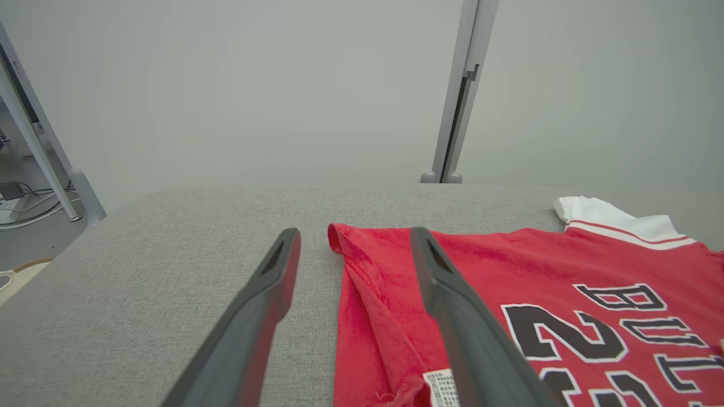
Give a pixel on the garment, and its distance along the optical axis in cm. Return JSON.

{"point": [543, 266], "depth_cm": 25.2}

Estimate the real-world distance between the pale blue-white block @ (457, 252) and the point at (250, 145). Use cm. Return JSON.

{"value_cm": null}

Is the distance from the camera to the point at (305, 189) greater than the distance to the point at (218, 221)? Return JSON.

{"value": true}

